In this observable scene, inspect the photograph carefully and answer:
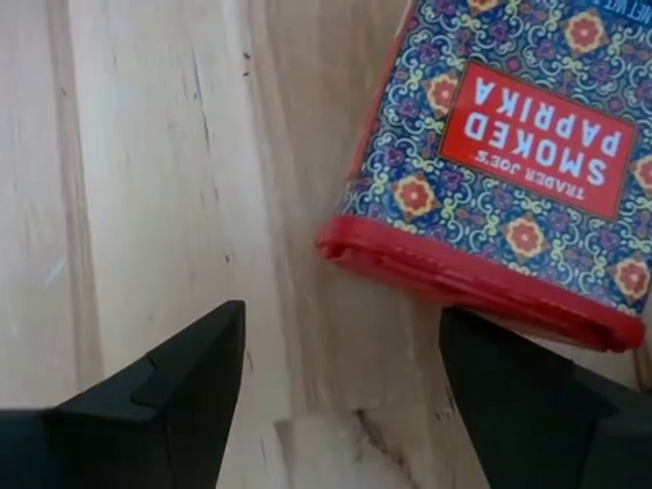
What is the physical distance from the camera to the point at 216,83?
0.418ft

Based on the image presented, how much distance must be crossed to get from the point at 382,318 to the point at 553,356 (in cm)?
5.5

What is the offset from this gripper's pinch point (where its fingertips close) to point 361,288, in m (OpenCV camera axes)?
(0.005, -0.006, 0.018)

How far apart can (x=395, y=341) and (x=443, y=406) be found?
2.3cm

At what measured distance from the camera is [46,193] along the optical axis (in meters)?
0.12

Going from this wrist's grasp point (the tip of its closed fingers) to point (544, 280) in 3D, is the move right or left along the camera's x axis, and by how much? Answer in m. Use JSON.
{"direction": "right", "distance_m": 0.035}

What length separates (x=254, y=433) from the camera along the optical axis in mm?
122

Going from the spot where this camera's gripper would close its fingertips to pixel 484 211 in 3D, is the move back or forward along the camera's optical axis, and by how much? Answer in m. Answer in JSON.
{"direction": "back", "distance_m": 0.026}

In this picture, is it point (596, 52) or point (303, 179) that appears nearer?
point (596, 52)

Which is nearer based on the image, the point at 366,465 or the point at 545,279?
the point at 545,279

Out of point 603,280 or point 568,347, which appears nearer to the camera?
point 603,280

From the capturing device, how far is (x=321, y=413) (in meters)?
0.12

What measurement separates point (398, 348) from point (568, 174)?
0.215ft

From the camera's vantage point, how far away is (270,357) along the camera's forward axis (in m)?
0.12

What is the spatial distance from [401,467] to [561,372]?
0.07 metres

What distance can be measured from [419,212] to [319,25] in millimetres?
81

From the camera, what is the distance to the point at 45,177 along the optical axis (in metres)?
0.12

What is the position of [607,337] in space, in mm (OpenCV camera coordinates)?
(53, 18, 85)

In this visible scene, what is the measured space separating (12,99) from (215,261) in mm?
75

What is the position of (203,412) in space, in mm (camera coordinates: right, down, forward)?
(-21, 28, 72)

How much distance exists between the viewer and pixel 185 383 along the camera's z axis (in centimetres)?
6.4

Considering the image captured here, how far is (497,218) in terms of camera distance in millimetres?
83

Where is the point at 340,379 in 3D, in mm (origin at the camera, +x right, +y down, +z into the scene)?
(4, 39, 125)

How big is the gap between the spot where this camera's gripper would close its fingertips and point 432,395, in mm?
40

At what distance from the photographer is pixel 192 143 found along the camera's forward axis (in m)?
0.13
